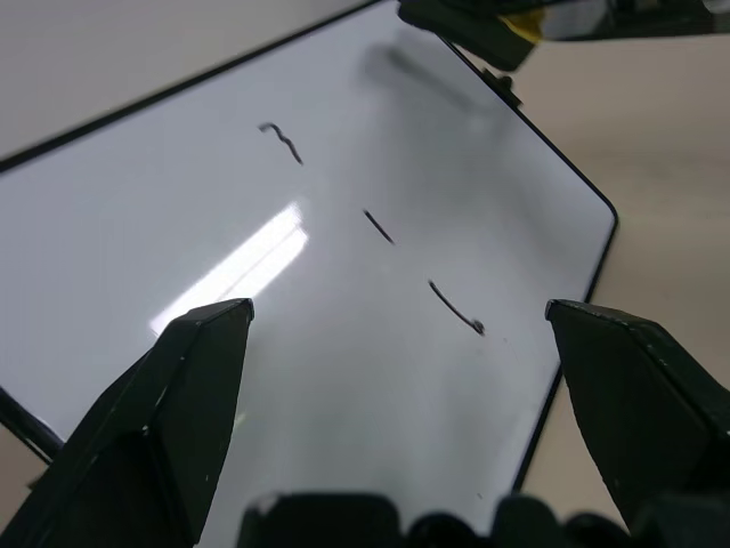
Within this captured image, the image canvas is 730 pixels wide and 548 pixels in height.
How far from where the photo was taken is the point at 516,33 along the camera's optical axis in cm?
19.9

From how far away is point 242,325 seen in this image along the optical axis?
3.85 inches

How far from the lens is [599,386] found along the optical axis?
0.273 feet

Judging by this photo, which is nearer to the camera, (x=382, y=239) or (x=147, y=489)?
(x=147, y=489)

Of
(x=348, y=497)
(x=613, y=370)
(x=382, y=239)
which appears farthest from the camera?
(x=382, y=239)

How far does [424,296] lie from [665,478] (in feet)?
0.427

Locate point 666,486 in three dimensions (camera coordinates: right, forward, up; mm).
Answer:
(45, 66, -32)

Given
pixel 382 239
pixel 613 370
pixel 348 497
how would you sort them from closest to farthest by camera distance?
pixel 348 497 < pixel 613 370 < pixel 382 239

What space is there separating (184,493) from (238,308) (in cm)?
3.9

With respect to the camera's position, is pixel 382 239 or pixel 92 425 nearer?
pixel 92 425

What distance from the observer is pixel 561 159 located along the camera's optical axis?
0.289 meters

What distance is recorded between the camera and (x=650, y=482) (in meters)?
0.069

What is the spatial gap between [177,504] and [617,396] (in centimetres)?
7.3

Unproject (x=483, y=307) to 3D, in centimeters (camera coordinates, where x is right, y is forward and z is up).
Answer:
(5.3, 20.2, -1.4)

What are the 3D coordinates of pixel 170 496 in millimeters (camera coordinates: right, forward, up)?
(-28, 64, -32)

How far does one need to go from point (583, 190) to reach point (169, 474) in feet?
0.933

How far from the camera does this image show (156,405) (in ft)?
0.199

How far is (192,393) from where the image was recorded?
68 mm

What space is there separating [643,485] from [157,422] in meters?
0.075

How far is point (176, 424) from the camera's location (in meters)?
0.064

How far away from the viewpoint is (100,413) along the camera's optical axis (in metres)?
0.061

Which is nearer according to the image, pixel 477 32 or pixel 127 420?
pixel 127 420

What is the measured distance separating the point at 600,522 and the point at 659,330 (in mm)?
36
